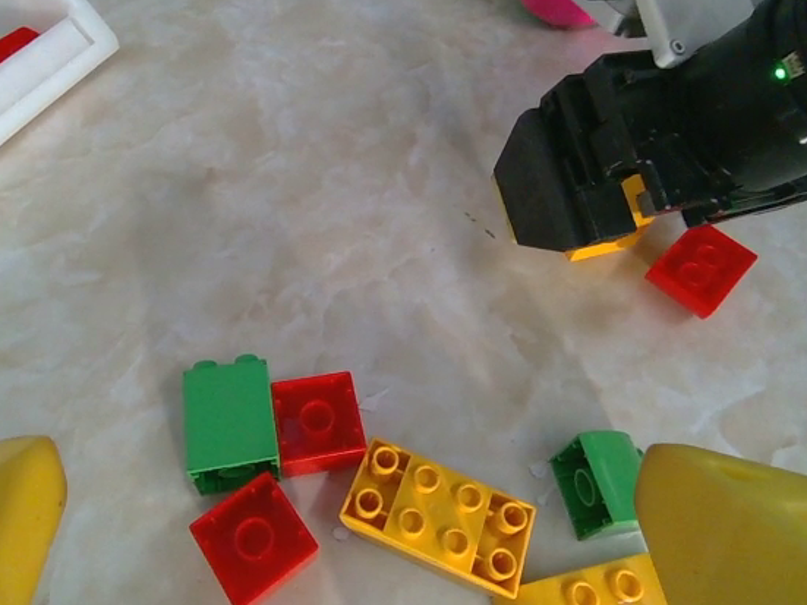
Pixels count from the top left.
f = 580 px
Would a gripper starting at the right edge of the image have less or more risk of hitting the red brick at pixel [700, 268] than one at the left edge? more
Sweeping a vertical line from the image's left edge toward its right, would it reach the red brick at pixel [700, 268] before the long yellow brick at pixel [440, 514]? no
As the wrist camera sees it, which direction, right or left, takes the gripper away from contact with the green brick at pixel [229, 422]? right
